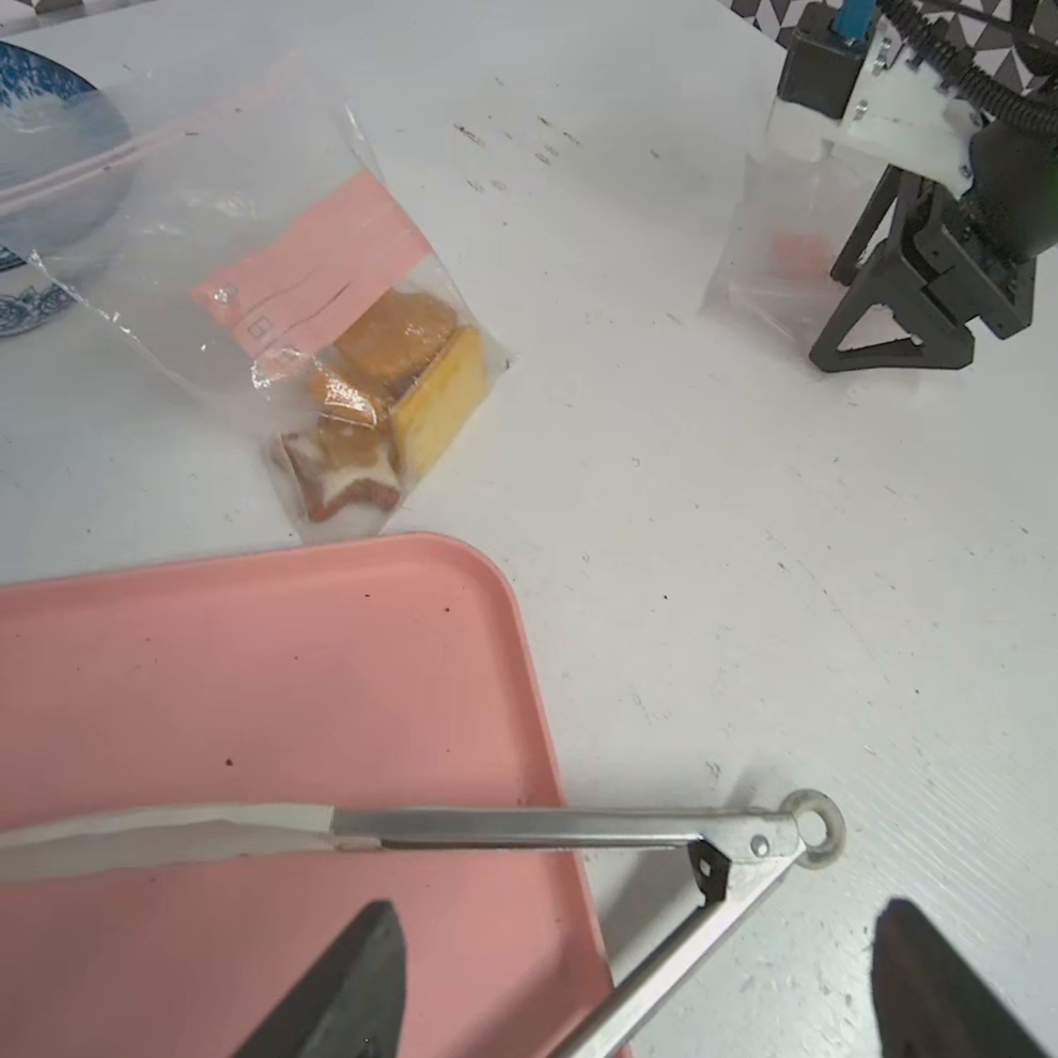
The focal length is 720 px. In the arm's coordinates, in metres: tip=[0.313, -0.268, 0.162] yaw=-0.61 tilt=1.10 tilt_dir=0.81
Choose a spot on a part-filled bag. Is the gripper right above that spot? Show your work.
Part-filled bag: at (315, 268)
Going straight down, the gripper lands at: (468, 977)
Error right in the image ~ -0.079 m
Error up in the image ~ 0.199 m
Image right, in the arm's axes = (cos(yaw), sin(yaw)) = (cos(-0.61), sin(-0.61)) = (0.820, -0.573)
Image up, in the arm's axes = (-sin(yaw), cos(yaw)) = (0.573, 0.820)
Move = error right * image right + error up * image up = -0.079 * (0.820, -0.573) + 0.199 * (0.573, 0.820) = (0.049, 0.208) m
Target = tip + move = (0.313, -0.268) + (0.049, 0.208) = (0.362, -0.060) m
Distance to move = sqrt(0.049**2 + 0.208**2) = 0.214 m
Lined up (within 0.02 m)? 0.214 >= 0.02, so no
